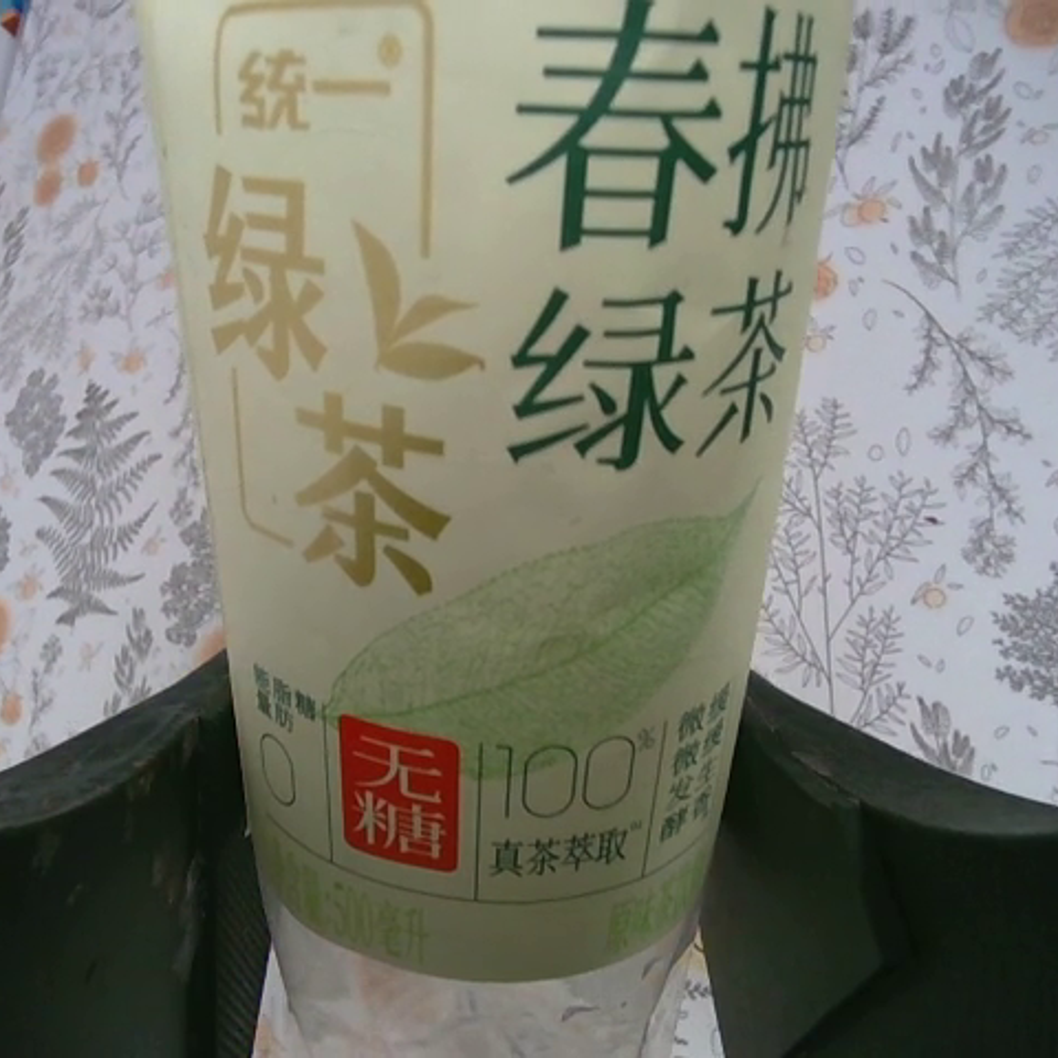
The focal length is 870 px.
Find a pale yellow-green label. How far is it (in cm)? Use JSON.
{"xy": [494, 241], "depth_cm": 6.2}
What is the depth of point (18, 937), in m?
0.062
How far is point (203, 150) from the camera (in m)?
0.066
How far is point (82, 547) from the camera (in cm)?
52.5
